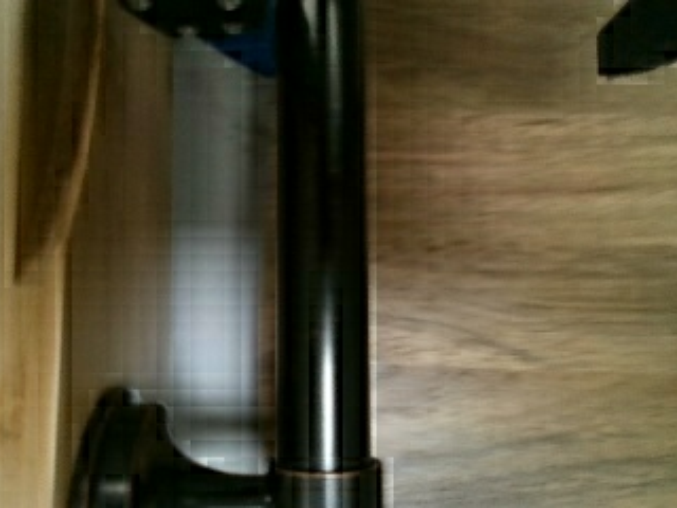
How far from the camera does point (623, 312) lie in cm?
22.2

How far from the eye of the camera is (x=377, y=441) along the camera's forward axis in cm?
21.4

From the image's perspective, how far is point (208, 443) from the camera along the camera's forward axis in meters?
0.224

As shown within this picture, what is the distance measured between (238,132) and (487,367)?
12.0cm

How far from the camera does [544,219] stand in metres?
0.224

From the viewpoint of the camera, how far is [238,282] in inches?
9.10

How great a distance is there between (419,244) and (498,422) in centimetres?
6.3

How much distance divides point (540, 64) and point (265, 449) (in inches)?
6.44

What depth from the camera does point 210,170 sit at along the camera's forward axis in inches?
9.27

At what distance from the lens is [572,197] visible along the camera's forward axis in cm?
22.5

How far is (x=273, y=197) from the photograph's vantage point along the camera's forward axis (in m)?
0.234

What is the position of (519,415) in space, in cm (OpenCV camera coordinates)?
(5.9, 5.3, 21.7)

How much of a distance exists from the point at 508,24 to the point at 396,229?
0.272ft

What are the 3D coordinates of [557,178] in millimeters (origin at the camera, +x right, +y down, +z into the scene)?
(74, -26, 226)

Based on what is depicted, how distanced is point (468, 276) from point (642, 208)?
0.207ft

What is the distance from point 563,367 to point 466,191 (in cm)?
6.6

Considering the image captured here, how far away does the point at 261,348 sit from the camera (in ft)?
0.747

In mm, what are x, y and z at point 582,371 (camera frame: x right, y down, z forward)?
(80, 38, 219)
